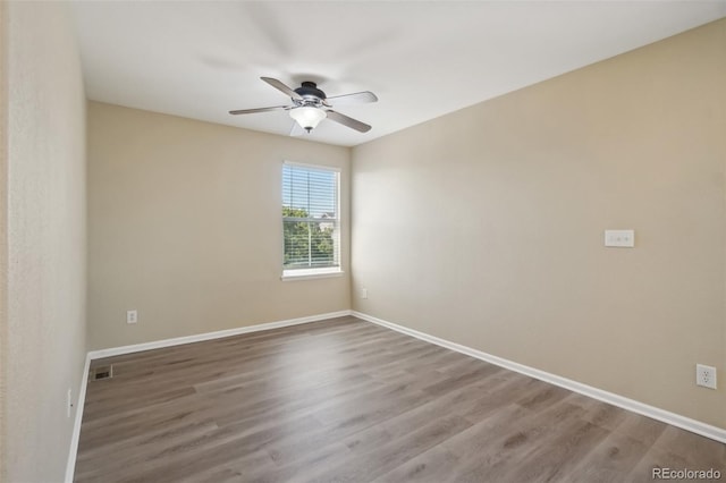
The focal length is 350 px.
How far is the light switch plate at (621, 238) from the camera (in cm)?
252.5
